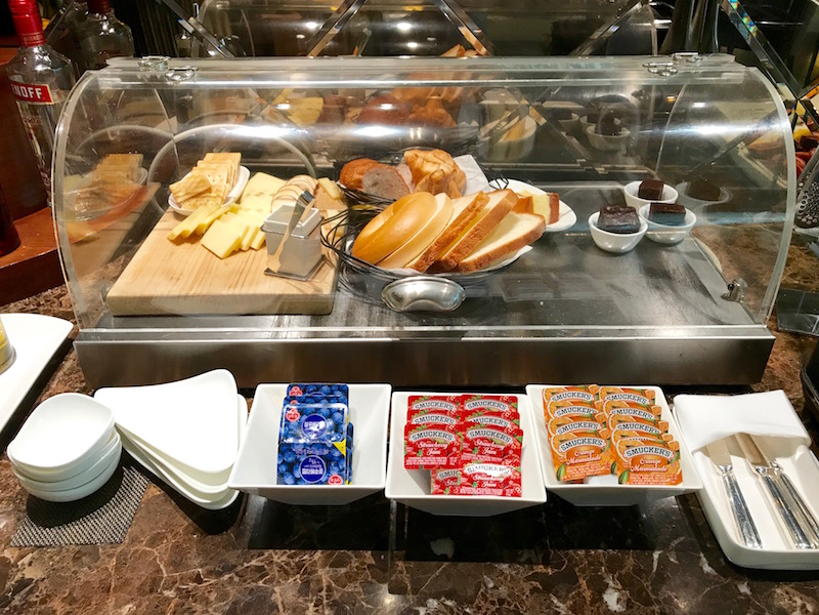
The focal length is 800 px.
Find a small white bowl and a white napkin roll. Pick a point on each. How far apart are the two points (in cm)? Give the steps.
Small white bowl: at (78, 478), depth ≈ 64.2 cm
White napkin roll: at (737, 417), depth ≈ 70.2 cm
Gap across the image ≈ 55.2 cm
Depth gap = 70.2 - 64.2 = 6.0 cm
Distance = √(gap across the image² + depth gap²) = √(55.2² + 6.0²) = 55.5 cm
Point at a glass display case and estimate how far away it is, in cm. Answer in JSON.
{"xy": [458, 305], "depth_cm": 76.7}
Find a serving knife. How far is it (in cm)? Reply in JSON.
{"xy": [734, 493], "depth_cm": 65.4}
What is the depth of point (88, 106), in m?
0.789
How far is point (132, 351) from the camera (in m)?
0.747
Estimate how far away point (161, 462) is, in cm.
67.2
